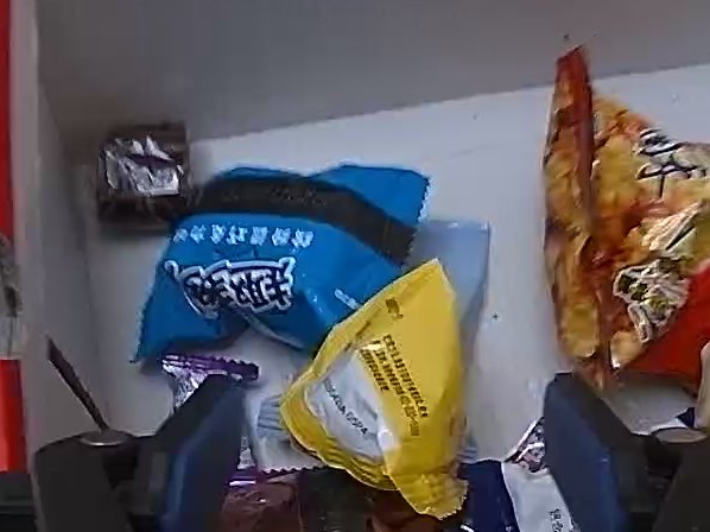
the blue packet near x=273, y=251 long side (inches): 2.8
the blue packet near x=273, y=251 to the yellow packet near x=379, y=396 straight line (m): 0.060
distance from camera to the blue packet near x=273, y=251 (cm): 23.3
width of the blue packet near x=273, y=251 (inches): 1.9
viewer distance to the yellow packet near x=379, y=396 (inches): 7.4
